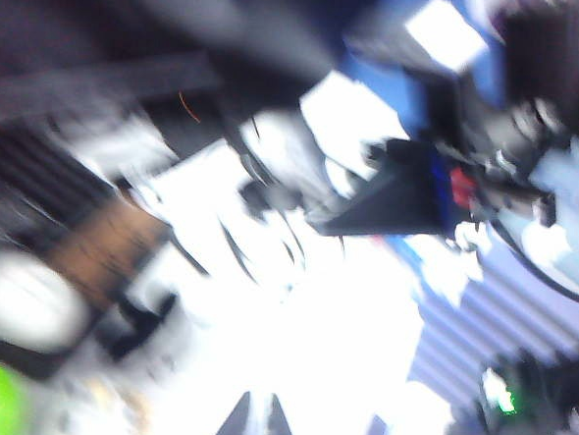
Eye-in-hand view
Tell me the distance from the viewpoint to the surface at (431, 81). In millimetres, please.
Roughly 252 mm from the viewpoint.
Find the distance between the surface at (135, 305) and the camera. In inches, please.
Looks like 18 in.
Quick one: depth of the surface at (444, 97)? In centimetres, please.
Around 25 cm.
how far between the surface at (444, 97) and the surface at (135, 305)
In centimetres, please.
That's roughly 35 cm.
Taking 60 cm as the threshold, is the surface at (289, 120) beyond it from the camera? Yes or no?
Yes
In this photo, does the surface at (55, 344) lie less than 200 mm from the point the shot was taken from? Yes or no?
No
